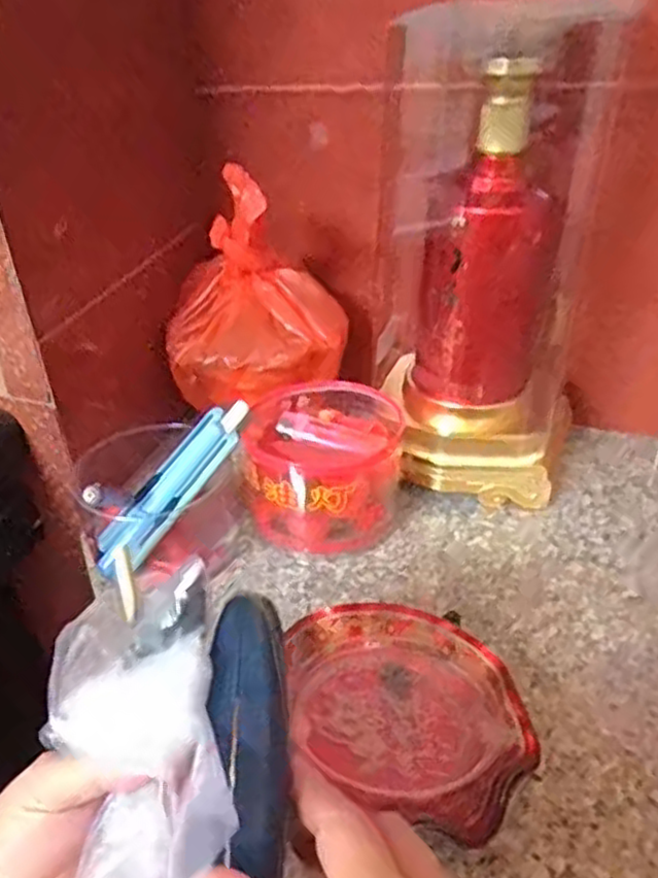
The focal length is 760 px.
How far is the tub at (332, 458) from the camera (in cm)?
56.4
